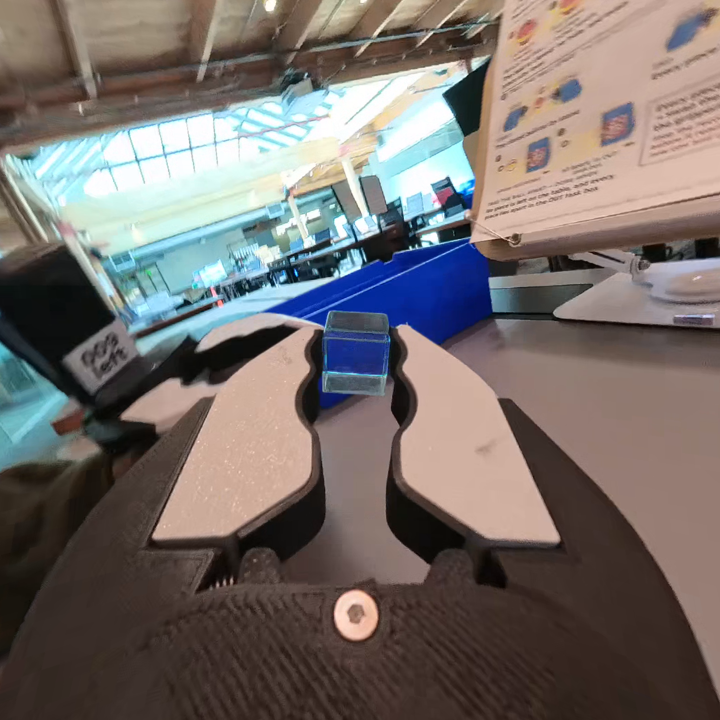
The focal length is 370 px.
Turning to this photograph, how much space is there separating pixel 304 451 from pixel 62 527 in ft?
0.945

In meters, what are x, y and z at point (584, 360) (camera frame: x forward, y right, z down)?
(0.318, 0.190, 0.000)

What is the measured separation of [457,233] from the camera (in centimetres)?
222.3

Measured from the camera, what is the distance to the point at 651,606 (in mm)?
56

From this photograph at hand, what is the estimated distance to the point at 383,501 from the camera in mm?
245

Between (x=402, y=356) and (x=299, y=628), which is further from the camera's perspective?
(x=402, y=356)

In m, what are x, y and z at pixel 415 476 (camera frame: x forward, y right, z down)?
(0.074, 0.011, 0.023)

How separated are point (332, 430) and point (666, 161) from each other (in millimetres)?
329

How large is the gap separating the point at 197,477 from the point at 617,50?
0.408m

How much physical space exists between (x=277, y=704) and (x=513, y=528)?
0.043m

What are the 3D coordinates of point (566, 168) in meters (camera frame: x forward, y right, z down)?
(0.315, 0.174, -0.162)

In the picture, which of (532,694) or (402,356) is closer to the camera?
(532,694)

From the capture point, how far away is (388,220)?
3914 mm

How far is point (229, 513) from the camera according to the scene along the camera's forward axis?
6.7 cm

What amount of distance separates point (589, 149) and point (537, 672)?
1.203 feet

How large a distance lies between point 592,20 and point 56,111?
5569mm

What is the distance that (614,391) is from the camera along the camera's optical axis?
10.47 inches

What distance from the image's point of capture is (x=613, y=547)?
0.063m

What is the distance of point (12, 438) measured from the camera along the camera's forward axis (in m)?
4.311

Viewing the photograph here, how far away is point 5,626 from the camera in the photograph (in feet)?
0.804
